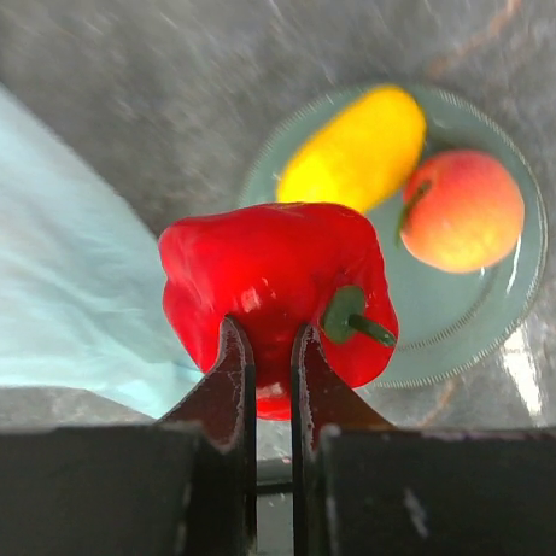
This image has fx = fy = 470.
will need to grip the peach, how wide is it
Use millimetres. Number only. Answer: 67
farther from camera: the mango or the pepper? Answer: mango
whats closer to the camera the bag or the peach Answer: bag
